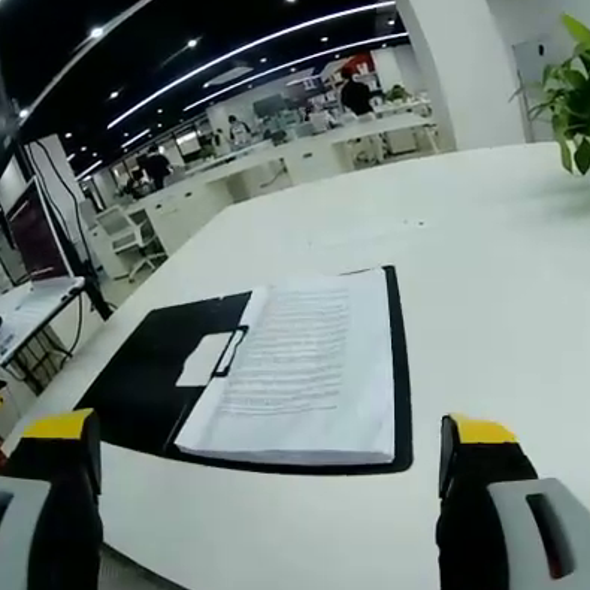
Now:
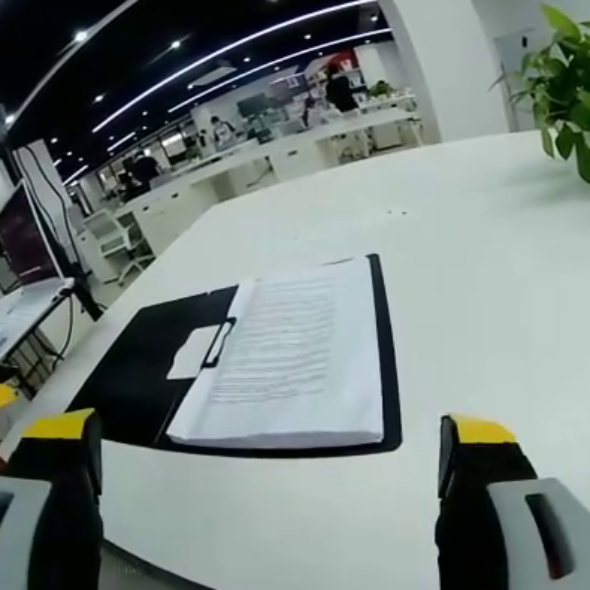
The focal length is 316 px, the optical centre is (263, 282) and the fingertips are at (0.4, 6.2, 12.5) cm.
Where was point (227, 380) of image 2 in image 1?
[238, 391]
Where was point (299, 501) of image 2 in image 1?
[306, 518]
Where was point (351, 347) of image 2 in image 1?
[365, 362]
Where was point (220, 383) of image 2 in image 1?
[231, 393]
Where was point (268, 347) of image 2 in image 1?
[280, 359]
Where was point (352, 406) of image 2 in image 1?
[364, 425]
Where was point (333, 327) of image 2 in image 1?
[347, 341]
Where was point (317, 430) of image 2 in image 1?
[329, 448]
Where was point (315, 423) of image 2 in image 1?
[327, 440]
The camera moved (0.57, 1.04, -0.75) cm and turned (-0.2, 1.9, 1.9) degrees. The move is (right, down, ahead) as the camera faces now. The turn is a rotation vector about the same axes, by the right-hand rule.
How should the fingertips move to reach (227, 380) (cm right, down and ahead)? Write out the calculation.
Match in image 1: (238, 391)
Lens distortion: too large to triangulate
Depth: about 34.4 cm
Right of the camera: about -4.0 cm
Down from the camera: about 11.1 cm
From the fingertips = (right, down, depth) - fingertips = (-4.0, 11.1, 34.4) - (0.4, 6.2, 12.5) = (-4.4, 4.9, 21.9) cm
Between the fingers? no
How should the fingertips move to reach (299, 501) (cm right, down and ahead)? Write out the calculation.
Match in image 1: (306, 518)
Lens distortion: too large to triangulate
Depth: about 20.2 cm
Right of the camera: about 2.8 cm
Down from the camera: about 17.1 cm
From the fingertips = (right, down, depth) - fingertips = (2.8, 17.1, 20.2) - (0.4, 6.2, 12.5) = (2.4, 10.9, 7.7) cm
Between the fingers? no
